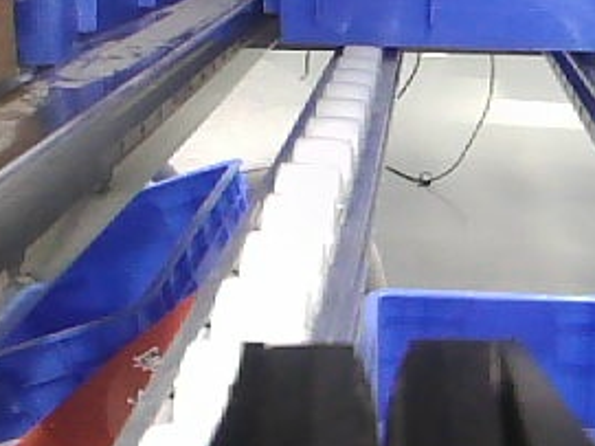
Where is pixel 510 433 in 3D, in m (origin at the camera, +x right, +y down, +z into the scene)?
(0.019, 0.018, 0.096)

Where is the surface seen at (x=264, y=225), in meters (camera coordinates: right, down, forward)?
(-0.010, 0.001, 0.348)

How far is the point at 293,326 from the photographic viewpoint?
285 millimetres

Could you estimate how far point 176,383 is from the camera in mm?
252

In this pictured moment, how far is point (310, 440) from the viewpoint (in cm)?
9.3

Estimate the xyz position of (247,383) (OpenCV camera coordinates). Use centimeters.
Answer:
(-0.5, 1.5, 10.4)

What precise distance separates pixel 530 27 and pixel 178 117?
0.22 metres

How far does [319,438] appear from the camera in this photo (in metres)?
0.09

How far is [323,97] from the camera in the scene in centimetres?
53.1

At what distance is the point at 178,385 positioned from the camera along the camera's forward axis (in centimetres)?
25.2

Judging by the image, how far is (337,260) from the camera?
334 mm

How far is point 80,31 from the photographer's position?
560 millimetres

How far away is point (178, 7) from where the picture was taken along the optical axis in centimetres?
71.6
